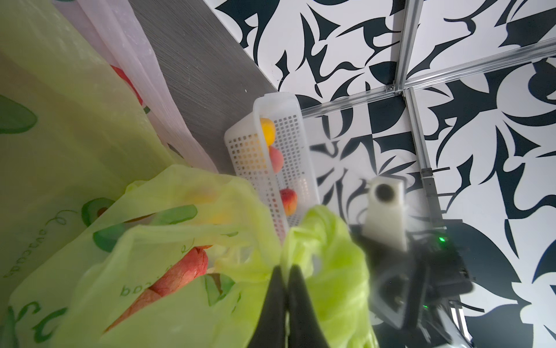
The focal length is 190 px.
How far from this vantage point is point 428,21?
0.507 m

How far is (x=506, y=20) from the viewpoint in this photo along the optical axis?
0.515m

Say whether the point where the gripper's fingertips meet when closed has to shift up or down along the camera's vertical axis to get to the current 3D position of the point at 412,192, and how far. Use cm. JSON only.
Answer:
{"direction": "down", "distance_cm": 3.4}

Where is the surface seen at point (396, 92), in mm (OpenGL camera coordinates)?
(434, 270, -751)

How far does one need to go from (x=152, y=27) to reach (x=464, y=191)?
0.888 meters

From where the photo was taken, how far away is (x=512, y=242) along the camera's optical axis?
0.565 metres

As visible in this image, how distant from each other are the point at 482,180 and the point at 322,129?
0.558 metres

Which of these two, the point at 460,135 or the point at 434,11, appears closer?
the point at 434,11

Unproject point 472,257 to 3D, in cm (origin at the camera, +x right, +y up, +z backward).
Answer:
(57.8, -25.8, -59.4)

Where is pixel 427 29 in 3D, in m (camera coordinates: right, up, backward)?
(0.392, 0.353, -0.530)

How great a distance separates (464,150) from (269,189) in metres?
0.703

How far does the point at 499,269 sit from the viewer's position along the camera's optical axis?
0.566m

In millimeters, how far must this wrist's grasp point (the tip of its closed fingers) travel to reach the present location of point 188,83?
331

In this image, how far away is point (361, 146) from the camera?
79.0 centimetres

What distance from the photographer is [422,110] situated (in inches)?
28.24

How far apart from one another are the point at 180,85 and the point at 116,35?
134mm

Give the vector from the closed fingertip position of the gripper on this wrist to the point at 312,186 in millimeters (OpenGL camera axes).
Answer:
(89, -4, -499)

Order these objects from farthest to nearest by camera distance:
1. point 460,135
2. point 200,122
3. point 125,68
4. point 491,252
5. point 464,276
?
point 460,135 → point 491,252 → point 200,122 → point 464,276 → point 125,68

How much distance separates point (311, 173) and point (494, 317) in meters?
0.646

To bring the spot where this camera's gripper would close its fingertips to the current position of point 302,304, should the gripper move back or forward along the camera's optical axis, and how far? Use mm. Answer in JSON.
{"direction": "back", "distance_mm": 27}

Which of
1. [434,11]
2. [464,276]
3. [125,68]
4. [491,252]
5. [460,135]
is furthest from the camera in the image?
[460,135]

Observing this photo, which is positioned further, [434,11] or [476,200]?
[476,200]

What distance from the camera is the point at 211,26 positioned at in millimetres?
401

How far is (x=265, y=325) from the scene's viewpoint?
2.40 inches

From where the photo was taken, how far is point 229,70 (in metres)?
0.440

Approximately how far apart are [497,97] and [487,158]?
0.197 m
